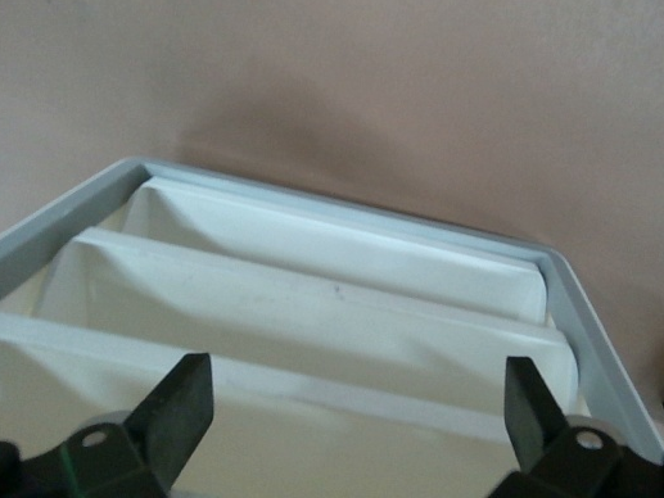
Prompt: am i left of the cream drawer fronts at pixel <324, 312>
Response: no

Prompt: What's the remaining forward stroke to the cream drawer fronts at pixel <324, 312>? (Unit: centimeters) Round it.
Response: ~9 cm

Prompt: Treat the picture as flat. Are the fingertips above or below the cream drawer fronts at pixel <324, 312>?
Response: below

